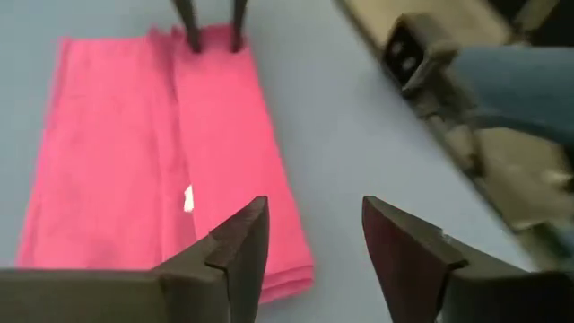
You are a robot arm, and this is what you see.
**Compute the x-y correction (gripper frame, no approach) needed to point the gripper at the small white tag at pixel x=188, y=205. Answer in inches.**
3.0 left; 1.4 down

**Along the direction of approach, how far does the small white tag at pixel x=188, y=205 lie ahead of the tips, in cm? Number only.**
7.3

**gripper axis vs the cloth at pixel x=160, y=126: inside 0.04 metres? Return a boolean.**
false

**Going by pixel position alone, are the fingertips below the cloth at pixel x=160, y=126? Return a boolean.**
true

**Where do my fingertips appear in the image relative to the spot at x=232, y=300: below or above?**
above

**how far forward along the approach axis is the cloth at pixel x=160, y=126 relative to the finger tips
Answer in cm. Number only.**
11.8

